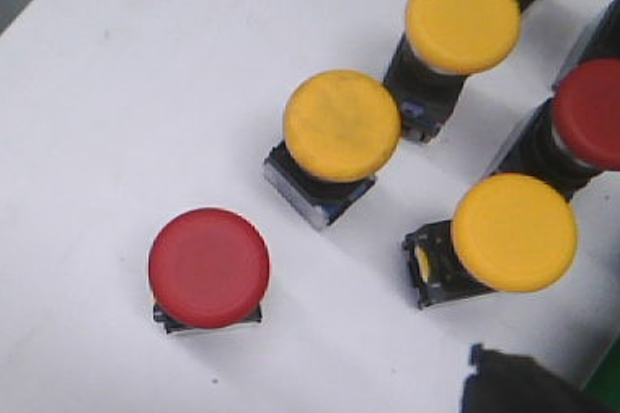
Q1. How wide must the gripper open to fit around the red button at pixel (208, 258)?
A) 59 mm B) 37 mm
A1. B

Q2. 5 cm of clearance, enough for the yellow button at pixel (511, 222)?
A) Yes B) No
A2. A

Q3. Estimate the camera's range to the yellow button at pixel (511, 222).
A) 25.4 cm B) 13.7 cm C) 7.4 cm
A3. A

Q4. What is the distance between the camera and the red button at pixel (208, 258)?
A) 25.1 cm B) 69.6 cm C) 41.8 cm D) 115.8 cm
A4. A

